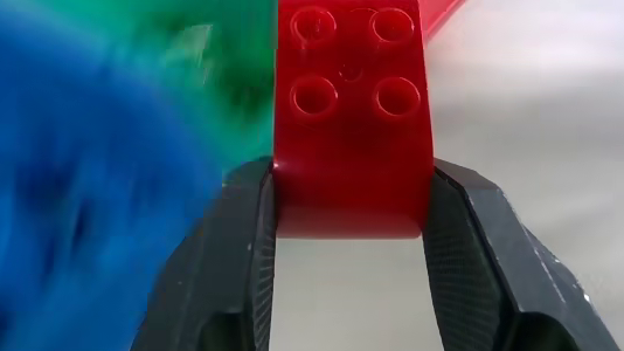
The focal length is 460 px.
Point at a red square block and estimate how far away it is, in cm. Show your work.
Position in the image: (353, 136)
Edge pixels: (275, 109), (428, 109)
Apparent span = 428 - 275 = 153 px
Actual span ≈ 3.1 cm
Distance from the camera = focal length * actual span / apparent span = 460 * 3.1 / 153 = 9.3 cm
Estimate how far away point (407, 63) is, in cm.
9.8
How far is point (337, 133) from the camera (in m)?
0.09
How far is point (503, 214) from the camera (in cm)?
7.0
